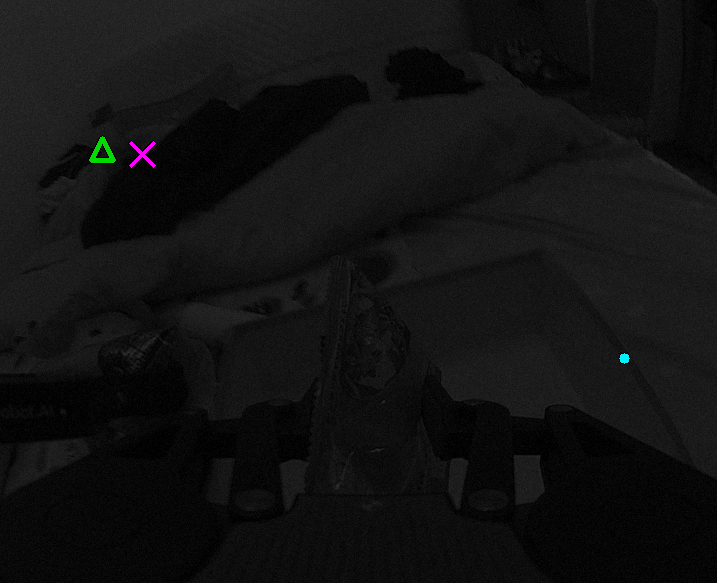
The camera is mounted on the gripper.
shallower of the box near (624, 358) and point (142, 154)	The box near (624, 358).
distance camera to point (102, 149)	171.8 centimeters.
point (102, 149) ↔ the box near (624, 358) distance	230.9 centimeters.
